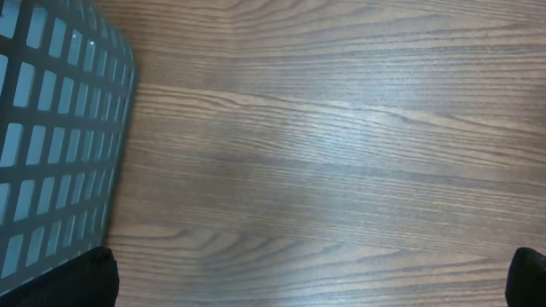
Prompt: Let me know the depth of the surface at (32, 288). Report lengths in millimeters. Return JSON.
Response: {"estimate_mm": 76}

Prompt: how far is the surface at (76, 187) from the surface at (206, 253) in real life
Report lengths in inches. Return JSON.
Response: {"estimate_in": 6.5}

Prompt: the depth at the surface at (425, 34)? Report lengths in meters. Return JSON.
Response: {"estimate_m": 0.424}

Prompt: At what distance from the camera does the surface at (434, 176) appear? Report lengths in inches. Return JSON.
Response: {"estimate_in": 16.7}

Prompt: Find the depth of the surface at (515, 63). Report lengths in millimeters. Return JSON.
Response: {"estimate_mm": 417}

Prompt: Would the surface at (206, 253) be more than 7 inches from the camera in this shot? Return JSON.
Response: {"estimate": true}

